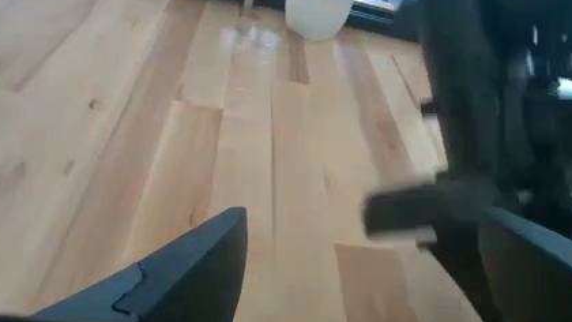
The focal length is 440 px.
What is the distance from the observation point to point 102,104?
1.218 feet

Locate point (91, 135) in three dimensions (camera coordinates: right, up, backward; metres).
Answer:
(-0.142, 0.019, -0.340)

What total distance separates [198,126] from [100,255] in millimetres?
147

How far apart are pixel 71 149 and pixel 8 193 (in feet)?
0.171

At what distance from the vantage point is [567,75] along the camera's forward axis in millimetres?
202

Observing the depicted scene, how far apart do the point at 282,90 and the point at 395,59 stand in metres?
0.227

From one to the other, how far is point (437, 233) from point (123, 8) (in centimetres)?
47.2

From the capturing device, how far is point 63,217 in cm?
27.8

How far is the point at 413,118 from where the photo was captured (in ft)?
1.580

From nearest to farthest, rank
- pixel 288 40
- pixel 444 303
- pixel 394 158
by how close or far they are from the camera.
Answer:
1. pixel 444 303
2. pixel 394 158
3. pixel 288 40

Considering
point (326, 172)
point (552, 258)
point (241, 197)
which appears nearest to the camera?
point (552, 258)

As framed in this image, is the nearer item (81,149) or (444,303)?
(444,303)

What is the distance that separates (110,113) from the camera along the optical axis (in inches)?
14.35

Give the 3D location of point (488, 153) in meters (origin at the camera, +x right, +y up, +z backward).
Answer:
(0.103, 0.004, -0.214)

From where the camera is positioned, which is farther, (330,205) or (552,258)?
(330,205)

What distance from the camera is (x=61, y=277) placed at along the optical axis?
24.8 centimetres

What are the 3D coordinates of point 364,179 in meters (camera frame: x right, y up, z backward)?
(0.068, -0.016, -0.373)

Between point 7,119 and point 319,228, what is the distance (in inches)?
9.29

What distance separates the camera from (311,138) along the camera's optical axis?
403 millimetres

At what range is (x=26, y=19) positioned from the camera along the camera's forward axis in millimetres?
450

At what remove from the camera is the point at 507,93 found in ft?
0.688

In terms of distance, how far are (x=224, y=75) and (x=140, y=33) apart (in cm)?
10.8
